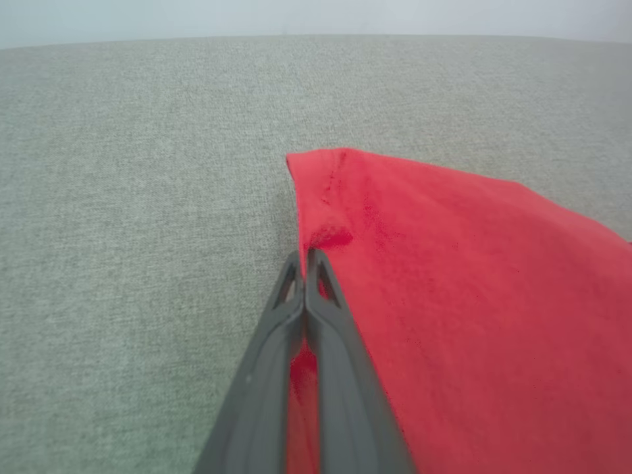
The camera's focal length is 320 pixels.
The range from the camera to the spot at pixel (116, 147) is 163 mm.
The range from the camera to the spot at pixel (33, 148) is 159 mm.
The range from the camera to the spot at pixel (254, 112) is 191 mm.
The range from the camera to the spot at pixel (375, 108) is 207 mm.
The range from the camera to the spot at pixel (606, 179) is 196 mm.
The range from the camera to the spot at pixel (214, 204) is 149 mm.
